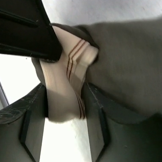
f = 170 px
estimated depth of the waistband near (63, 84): 14.1cm
